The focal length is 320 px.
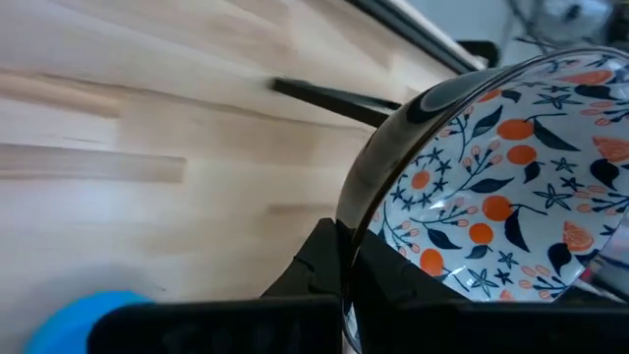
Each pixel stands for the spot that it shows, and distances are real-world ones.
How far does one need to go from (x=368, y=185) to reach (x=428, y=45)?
0.443 metres

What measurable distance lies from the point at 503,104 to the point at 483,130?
13mm

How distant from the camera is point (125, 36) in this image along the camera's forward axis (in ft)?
0.715

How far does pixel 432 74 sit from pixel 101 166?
1.506ft

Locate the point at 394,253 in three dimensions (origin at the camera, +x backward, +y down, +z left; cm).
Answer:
(-8.0, 1.8, -2.0)

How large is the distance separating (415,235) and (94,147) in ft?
0.726

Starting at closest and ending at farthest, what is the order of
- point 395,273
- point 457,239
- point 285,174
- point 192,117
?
point 395,273 < point 457,239 < point 192,117 < point 285,174

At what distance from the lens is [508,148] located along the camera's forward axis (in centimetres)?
13.9

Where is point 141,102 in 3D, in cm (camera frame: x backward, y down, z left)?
(-23.5, -5.8, 13.1)

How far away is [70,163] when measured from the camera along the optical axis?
21.5 cm

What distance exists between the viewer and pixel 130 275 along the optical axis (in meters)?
0.261

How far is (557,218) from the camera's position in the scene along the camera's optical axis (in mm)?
142

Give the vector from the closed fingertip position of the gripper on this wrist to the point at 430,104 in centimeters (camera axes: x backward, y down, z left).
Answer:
(2.2, -4.0, -2.1)

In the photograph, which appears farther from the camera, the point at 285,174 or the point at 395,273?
the point at 285,174

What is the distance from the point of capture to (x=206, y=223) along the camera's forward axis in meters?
0.298

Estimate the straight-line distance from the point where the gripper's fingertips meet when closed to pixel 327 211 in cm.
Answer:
30.3

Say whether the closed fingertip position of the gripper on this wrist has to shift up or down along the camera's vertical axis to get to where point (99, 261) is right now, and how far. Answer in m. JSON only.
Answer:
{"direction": "down", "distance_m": 0.043}

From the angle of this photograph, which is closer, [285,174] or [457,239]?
[457,239]

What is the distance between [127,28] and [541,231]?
276 mm

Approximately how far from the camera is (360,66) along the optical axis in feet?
1.256

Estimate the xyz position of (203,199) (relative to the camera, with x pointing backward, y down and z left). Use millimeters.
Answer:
(-289, 17, 103)

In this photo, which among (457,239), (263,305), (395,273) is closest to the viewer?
(263,305)

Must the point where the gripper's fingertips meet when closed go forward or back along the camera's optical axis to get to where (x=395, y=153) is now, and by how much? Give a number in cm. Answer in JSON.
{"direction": "back", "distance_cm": 2.8}

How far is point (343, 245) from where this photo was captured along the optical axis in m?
0.088

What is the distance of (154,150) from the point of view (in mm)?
249

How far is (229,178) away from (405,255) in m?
0.205

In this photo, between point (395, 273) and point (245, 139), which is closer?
point (395, 273)
